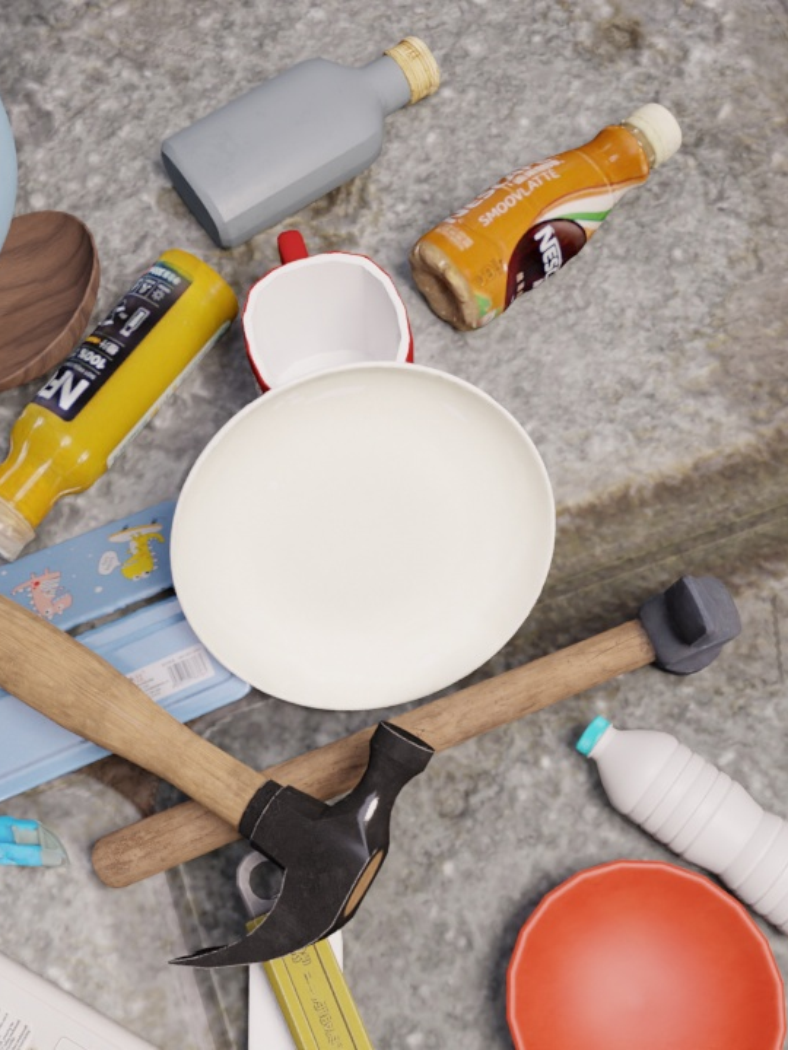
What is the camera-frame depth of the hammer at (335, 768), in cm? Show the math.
Opposite edges: (106, 883), (734, 605)
True size across the line of sight ≈ 32.0 cm
Apparent size = √((734 − 106)² + (883 − 605)²) = 687 px
Focal length ≈ 1340 px
Distance = focal length × true size ÷ apparent size = 1340 × 32.0 ÷ 687 = 62.4 cm
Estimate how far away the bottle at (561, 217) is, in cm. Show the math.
Opposite edges: (425, 300), (677, 120)
True size across the line of sight ≈ 17.0 cm
Apparent size = √((677 − 425)² + (300 − 120)²) = 310 px
Distance = focal length × true size ÷ apparent size = 1340 × 17.0 ÷ 310 = 73.5 cm
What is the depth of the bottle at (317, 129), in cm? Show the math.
Opposite edges: (182, 201), (433, 56)
True size across the line of sight ≈ 16.6 cm
Apparent size = √((433 − 182)² + (201 − 56)²) = 290 px
Distance = focal length × true size ÷ apparent size = 1340 × 16.6 ÷ 290 = 76.7 cm
